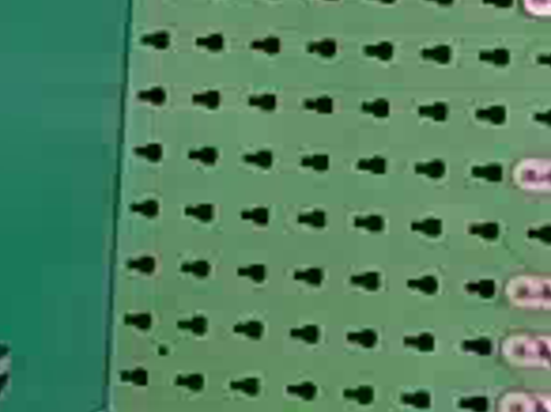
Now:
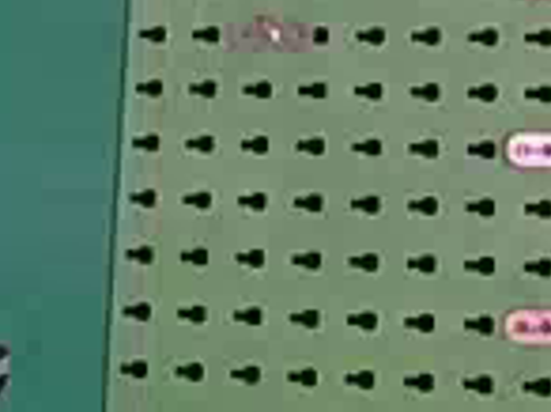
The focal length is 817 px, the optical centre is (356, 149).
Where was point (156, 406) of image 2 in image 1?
[165, 243]
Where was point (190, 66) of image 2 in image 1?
out of view
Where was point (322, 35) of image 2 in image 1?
out of view
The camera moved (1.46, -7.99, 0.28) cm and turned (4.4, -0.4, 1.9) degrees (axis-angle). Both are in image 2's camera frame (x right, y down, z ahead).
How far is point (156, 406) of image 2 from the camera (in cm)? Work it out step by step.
Same point in image 1: (165, 243)
Lens distortion: small
With the camera's turn undone = (165, 243) rotated by (-4.4, 0.4, -1.9) degrees = (173, 313)
Parallax in y = 313 - 406 = -93 px
Pixels from centre = 313 - 149 = 164 px
Depth = (focal length * move down - pixels from centre * move ahead) / parallax = (817 * (-7.99) - 164 * 0.28) / (-93) = (-6527.83 - 45.92) / (-93) = -6573.75 / (-93) = 70.7 cm
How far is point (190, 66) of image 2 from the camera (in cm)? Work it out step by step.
Same point in image 1: out of view, so can't triangulate
Depth ≈ 74.2 cm
